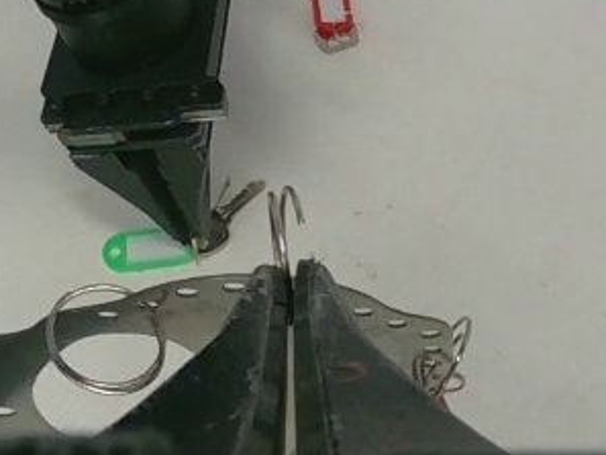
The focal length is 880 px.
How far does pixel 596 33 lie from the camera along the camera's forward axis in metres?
0.47

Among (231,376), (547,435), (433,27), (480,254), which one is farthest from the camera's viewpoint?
(433,27)

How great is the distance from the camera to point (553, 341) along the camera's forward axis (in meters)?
0.40

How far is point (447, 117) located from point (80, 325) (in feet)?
0.69

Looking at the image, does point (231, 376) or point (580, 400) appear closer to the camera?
point (231, 376)

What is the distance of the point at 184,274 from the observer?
0.43m

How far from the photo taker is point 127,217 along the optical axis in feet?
1.46

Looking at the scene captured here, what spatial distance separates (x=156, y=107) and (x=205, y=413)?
0.28m

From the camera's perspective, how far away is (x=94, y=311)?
1.381 ft

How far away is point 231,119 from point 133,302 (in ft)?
0.37

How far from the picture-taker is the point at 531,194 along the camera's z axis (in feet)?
1.41

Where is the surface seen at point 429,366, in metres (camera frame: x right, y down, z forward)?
(0.055, 0.060, 0.391)

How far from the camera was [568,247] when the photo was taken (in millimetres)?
415

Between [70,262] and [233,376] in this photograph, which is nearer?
[233,376]

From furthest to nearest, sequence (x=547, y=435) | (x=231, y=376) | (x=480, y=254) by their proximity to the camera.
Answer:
(x=480, y=254) > (x=547, y=435) > (x=231, y=376)

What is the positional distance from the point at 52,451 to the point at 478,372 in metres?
0.37

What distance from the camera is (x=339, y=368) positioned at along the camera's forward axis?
9.6cm

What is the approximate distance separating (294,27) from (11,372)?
23.8 centimetres

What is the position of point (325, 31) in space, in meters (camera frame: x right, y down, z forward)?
(0.012, -0.109, 0.482)

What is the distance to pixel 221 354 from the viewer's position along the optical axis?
0.10m

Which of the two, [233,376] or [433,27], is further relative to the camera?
[433,27]

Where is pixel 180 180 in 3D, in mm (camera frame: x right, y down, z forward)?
(-53, -21, 384)

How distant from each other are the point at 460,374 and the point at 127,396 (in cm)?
14.7
